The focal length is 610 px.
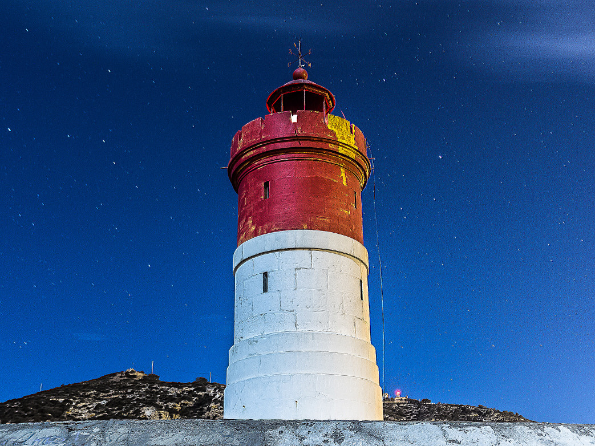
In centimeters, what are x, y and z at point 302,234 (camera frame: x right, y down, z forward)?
(9, 26, 1284)

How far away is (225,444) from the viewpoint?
533cm

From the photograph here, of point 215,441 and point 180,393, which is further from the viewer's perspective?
point 180,393

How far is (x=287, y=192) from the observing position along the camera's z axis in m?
13.3

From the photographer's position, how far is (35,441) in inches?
214

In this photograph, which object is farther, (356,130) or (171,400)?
(171,400)

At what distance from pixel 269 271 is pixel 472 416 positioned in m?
16.0

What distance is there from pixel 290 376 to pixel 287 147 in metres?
5.00

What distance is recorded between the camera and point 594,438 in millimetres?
5611

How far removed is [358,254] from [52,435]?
29.4ft

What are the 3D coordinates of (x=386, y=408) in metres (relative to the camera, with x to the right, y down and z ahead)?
(3.81, 8.00, 25.84)

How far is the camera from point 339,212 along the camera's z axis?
1344cm

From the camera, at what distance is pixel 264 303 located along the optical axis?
12590 mm

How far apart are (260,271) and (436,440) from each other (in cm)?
780

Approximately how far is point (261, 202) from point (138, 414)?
14936 millimetres

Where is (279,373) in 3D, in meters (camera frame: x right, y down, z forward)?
(-0.36, 2.99, 11.87)

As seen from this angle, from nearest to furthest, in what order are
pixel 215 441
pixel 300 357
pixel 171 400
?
pixel 215 441 < pixel 300 357 < pixel 171 400

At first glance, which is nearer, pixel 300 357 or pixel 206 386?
pixel 300 357

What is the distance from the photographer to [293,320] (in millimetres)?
12235

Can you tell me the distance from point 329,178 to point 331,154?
567 millimetres

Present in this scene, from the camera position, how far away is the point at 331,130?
13.8m

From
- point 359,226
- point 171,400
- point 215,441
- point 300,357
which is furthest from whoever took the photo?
point 171,400

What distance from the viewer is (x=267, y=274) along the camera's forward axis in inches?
505
